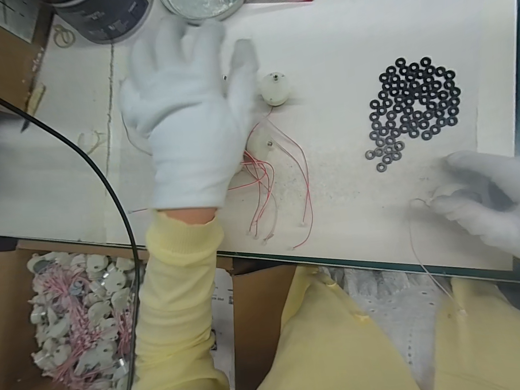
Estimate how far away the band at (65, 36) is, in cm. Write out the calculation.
Edges: (61, 24), (61, 48)
True size ≈ 3.3 cm
Apparent size = 48 - 24 = 24 px
Focal length ≈ 230 px
Depth = focal length · true size / apparent size = 230 · 3.3 / 24 = 31.6 cm
